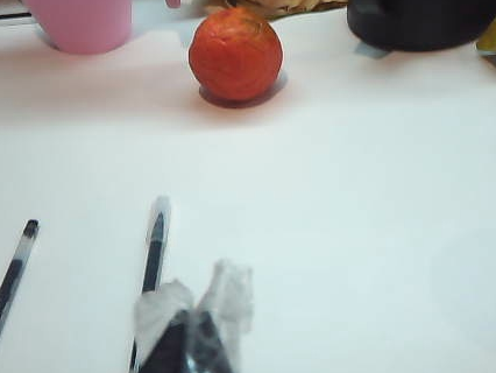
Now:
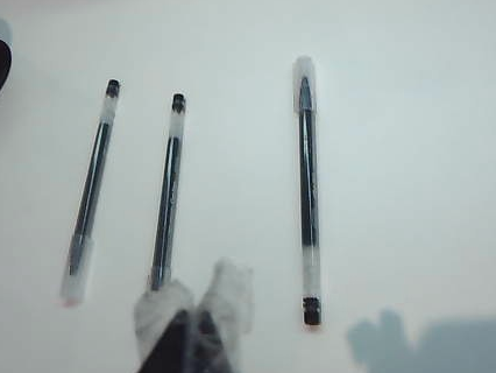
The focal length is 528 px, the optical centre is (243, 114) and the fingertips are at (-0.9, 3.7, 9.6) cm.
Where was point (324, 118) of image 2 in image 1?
[172, 250]
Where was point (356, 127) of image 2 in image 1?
[200, 259]
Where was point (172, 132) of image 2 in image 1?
[18, 255]
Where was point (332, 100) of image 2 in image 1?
[182, 235]
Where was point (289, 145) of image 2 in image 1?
[134, 271]
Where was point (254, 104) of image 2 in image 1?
[108, 234]
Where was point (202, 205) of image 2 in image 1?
[31, 324]
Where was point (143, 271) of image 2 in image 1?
out of view
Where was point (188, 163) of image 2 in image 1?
[26, 285]
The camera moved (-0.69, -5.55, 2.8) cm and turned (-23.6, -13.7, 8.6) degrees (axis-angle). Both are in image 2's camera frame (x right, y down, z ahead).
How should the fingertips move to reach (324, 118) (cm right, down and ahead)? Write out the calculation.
Same point in image 1: (172, 250)
Lens distortion: small
Corrected for the turn = (172, 250) rotated by (23.6, 13.7, -8.6) degrees = (305, 28)
Parallax in y = 28 − 118 = -90 px
Pixels from centre = 28 − 114 = -86 px
Depth = (focal length × move down − pixels from centre × move ahead) / parallax = (528 × (-5.55) − (-86) × 2.8) / (-90) = (-2930.4 − (-240.8)) / (-90) = -2689.6 / (-90) = 29.9 cm
Right of the camera = (x − centre x) × depth / focal length = (324 − 243) × 29.9 / 528 = 4.6 cm
Down from the camera = (y − centre y) × depth / focal length = (118 − 114) × 29.9 / 528 = 0.2 cm
Offset = (right, down, depth) − fingertips = (4.6, 0.2, 29.9) − (-0.9, 3.7, 9.6) = (5.5, -3.5, 20.3) cm
Between the fingers? no
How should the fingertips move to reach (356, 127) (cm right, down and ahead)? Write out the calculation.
Same point in image 1: (200, 259)
Lens distortion: small
Corrected for the turn = (200, 259) rotated by (23.6, 13.7, -8.6) degrees = (333, 33)
Parallax in y = 33 − 127 = -94 px
Pixels from centre = 33 − 114 = -81 px
Depth = (focal length × move down − pixels from centre × move ahead) / parallax = (528 × (-5.55) − (-81) × 2.8) / (-94) = (-2930.4 − (-226.8)) / (-94) = -2703.6 / (-94) = 28.8 cm
Right of the camera = (x − centre x) × depth / focal length = (356 − 243) × 28.8 / 528 = 6.2 cm
Down from the camera = (y − centre y) × depth / focal length = (127 − 114) × 28.8 / 528 = 0.7 cm
Offset = (right, down, depth) − fingertips = (6.2, 0.7, 28.8) − (-0.9, 3.7, 9.6) = (7.1, -3.0, 19.2) cm
Between the fingers? no
